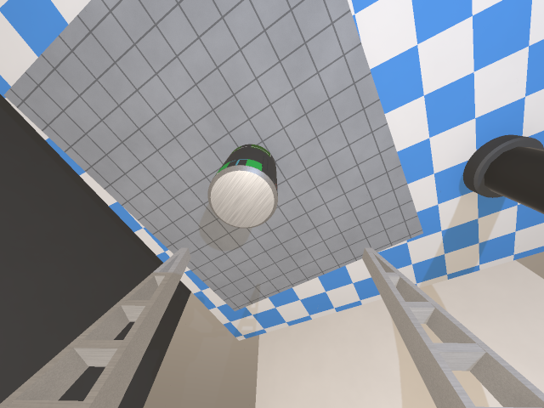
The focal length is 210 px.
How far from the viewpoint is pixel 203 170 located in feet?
1.03

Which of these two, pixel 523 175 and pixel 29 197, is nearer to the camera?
pixel 523 175

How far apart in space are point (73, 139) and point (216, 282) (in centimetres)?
33.1

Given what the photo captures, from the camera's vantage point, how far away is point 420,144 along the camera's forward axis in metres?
0.30

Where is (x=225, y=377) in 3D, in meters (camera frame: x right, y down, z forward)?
(-0.480, 1.800, 2.129)

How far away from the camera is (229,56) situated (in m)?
0.25

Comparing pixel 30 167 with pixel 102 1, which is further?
pixel 30 167

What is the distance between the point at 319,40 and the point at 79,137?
1.133 feet

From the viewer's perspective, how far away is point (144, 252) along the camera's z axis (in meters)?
0.68

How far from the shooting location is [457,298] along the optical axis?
1.623 feet

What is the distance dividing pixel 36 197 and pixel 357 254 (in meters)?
0.72

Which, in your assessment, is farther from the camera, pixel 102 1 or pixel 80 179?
pixel 80 179

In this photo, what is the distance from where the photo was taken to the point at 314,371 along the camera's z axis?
503 mm

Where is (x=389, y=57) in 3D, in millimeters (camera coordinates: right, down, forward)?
(143, -178, 249)

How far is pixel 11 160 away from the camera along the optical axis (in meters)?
0.46

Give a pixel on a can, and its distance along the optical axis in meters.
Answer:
(245, 188), 0.207 meters

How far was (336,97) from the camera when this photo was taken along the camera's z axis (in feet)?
0.88

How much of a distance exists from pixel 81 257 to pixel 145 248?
189 millimetres
